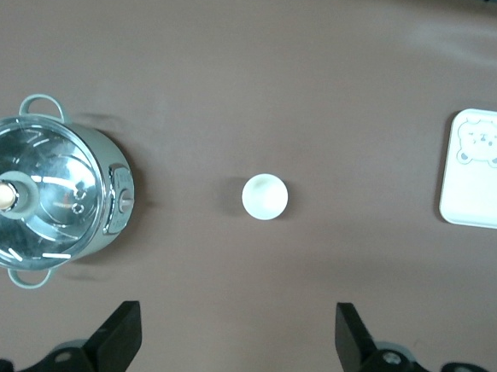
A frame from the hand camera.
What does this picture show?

It shows a view of a pale pot with a transparent lid, a small white round item and a white piece with a bear design spread across a plain surface in front of a black gripper.

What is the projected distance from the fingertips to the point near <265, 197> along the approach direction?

Along the tool axis, the point near <265, 197> sits beyond the tool tip by 0.419 metres.

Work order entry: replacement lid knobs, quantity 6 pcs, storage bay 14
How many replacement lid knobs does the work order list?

The work order lists 6 pcs of replacement lid knobs.

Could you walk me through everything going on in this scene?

A pale pot-like appliance with a clear lid and two loop handles sits at the left edge of a plain brownish-grey surface, with a small round white object near the middle. At the right edge is a white rounded tray or board with a bear face on it, partly out of frame. Two black gripper fingers reach in from the bottom.

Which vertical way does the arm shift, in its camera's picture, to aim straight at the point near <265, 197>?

To line up on the point near <265, 197>, the camera view shows the gripper should go up.

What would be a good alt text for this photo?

A lidded pot, a round white object and a bear-faced white tray or board on a plain surface, with black gripper fingers below.

